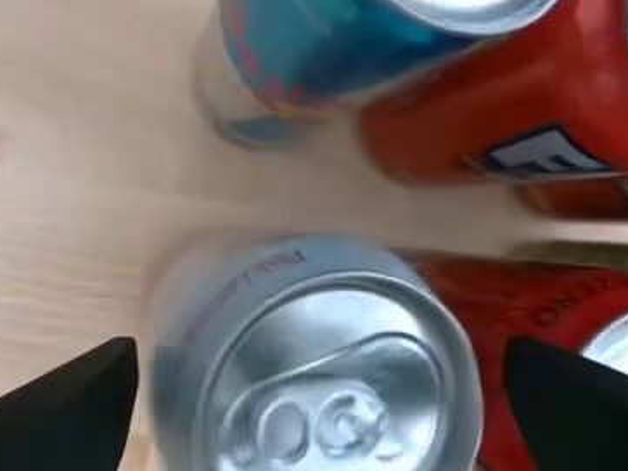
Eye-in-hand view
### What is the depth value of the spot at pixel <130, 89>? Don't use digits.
Eight inches.

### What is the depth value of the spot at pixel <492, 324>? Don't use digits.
Five inches.

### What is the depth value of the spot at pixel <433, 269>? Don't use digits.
Seven inches.

